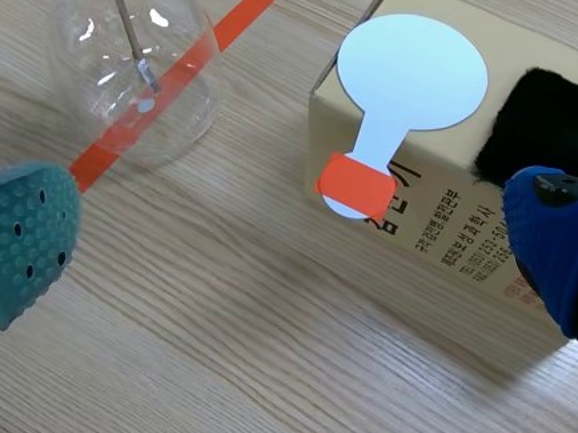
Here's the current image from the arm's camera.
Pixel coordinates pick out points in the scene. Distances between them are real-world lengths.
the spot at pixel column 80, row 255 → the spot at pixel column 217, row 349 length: 3.8 inches
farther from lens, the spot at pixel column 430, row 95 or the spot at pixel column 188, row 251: The spot at pixel column 188, row 251
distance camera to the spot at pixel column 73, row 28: 10.5 inches
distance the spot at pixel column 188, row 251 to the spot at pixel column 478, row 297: 6.8 inches
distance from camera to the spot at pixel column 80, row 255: 12.3 inches
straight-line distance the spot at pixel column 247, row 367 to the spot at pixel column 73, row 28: 7.7 inches
